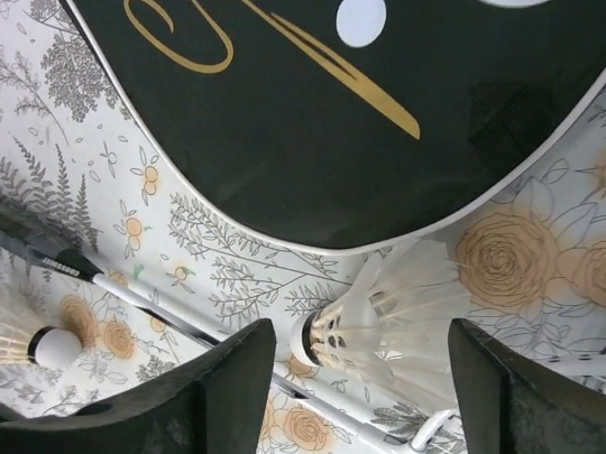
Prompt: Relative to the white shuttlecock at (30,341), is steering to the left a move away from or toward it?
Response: Toward.

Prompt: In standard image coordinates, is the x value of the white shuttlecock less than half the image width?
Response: Yes.

